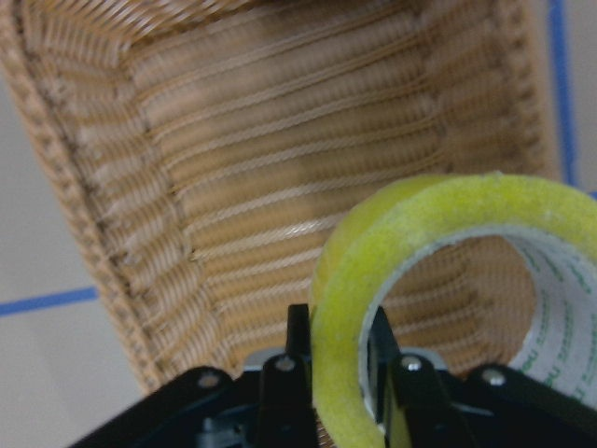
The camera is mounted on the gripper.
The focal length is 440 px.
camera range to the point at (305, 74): 0.266 m
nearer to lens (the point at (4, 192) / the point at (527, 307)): The point at (527, 307)
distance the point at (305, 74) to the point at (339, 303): 0.180 m
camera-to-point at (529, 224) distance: 0.120 m
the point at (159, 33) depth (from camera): 0.257 m
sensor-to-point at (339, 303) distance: 0.126 m
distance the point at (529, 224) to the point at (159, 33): 0.231 m
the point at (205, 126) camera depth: 0.274 m
